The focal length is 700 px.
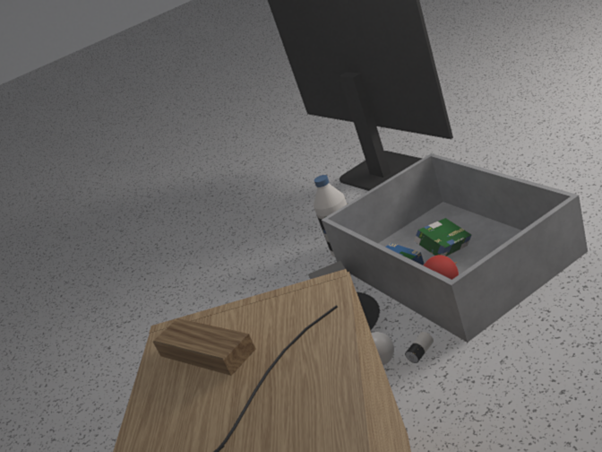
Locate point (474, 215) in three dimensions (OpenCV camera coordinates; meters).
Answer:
(0.368, -0.022, 1.464)

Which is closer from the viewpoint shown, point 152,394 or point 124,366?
point 152,394

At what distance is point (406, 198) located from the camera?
1503 millimetres

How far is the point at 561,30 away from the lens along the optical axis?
89.51 inches

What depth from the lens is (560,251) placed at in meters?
1.20

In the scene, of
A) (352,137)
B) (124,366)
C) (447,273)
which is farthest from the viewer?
(352,137)

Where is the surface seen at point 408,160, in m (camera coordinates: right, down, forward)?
(0.275, -0.167, 1.782)

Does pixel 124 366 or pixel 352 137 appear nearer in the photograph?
pixel 124 366

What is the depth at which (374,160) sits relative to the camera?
68.43 inches

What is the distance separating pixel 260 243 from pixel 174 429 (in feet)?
3.17

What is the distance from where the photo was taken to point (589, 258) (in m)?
1.22

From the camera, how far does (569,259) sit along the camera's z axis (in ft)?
3.99

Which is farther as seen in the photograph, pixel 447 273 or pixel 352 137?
pixel 352 137

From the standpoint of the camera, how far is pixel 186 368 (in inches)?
32.33

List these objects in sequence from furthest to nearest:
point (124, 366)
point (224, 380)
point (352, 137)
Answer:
point (352, 137)
point (124, 366)
point (224, 380)

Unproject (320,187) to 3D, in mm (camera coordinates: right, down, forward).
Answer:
(40, -79, 1448)

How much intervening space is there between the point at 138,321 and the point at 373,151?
0.69 meters

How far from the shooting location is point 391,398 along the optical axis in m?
0.93

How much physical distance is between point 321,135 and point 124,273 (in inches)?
29.41

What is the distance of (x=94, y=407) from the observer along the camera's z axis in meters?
1.34

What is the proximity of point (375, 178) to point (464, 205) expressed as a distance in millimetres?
323

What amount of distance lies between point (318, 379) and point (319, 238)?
896 millimetres

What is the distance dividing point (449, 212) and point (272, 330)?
2.579 ft
